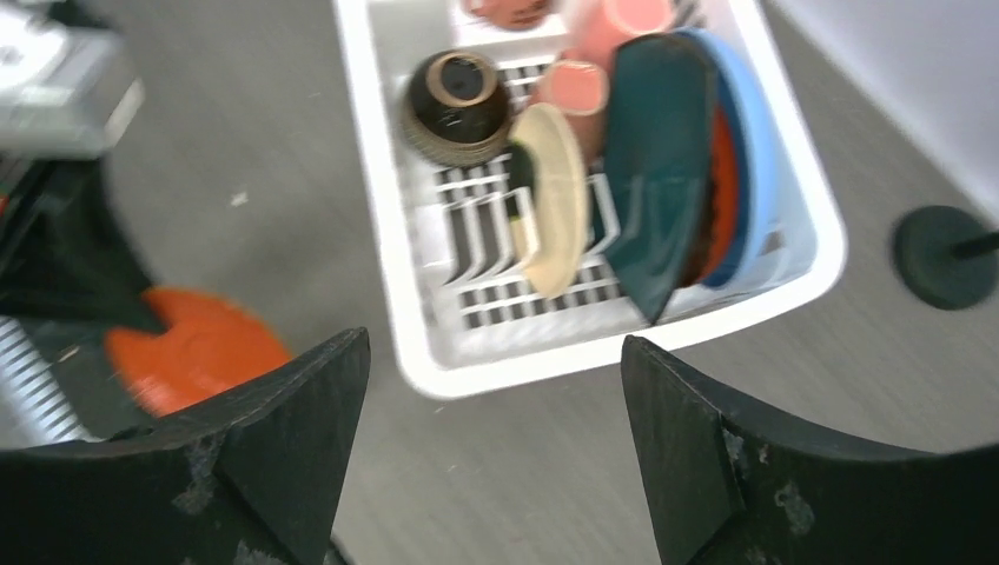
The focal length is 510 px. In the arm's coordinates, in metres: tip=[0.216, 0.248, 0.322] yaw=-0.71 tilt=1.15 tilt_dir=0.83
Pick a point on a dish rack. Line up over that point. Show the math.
Dish rack: at (487, 338)
Going straight down, the gripper lands at: (473, 384)
Offset right in the image ≈ 0.016 m
Offset up in the image ≈ 0.051 m
Image right, in the arm's axes = (cos(yaw), sin(yaw)) = (cos(-0.71), sin(-0.71)) = (0.758, -0.652)
Image up, in the arm's axes = (-sin(yaw), cos(yaw)) = (0.652, 0.758)
Move = offset right × image right + offset up × image up = 0.016 × (0.758, -0.652) + 0.051 × (0.652, 0.758) = (0.045, 0.028) m
Goal = tip + move = (0.216, 0.248) + (0.045, 0.028) = (0.261, 0.276) m
Length of the move = √(0.045² + 0.028²) = 0.053 m
Lined up before the move (within 0.02 m)? 0.053 ≥ 0.02, so no
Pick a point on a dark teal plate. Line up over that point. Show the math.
Dark teal plate: at (663, 81)
Going straight down, the gripper lands at: (473, 384)
Offset right in the image ≈ 0.117 m
Offset up in the image ≈ 0.192 m
Image right, in the arm's axes = (cos(yaw), sin(yaw)) = (cos(-0.71), sin(-0.71)) = (0.758, -0.652)
Image up, in the arm's axes = (-sin(yaw), cos(yaw)) = (0.652, 0.758)
Move = offset right × image right + offset up × image up = 0.117 × (0.758, -0.652) + 0.192 × (0.652, 0.758) = (0.214, 0.069) m
Goal = tip + move = (0.216, 0.248) + (0.214, 0.069) = (0.430, 0.317) m
Length of the move = √(0.214² + 0.069²) = 0.225 m
Lined up before the move (within 0.02 m)? 0.225 ≥ 0.02, so no
